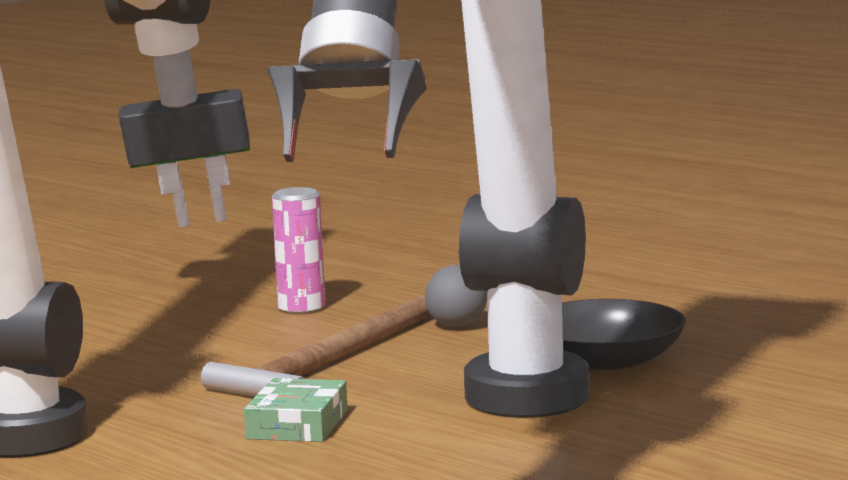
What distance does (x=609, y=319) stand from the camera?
6.923ft

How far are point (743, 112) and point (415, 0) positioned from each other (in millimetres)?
1825

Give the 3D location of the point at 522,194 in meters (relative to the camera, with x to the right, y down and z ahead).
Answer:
(0.089, -0.041, 1.839)

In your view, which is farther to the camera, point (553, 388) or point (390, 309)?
point (390, 309)

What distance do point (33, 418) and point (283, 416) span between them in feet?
0.73

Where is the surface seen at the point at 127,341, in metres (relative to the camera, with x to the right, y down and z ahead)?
(-0.316, 0.108, 2.175)

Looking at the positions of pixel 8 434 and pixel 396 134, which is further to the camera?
pixel 8 434

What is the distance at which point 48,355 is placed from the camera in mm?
1804

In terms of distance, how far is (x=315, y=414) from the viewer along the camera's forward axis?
71.93 inches

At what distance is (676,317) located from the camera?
2058 millimetres

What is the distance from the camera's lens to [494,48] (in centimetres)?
178.2

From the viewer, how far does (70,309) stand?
1.85 metres

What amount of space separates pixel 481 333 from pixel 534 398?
29.2cm

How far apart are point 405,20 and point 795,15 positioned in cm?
88.4

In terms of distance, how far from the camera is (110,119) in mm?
3538

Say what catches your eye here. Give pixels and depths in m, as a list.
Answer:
- box (296, 410): 1.830 m
- hammer (313, 352): 2.033 m

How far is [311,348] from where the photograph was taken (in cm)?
203.7

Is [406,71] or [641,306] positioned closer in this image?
[406,71]
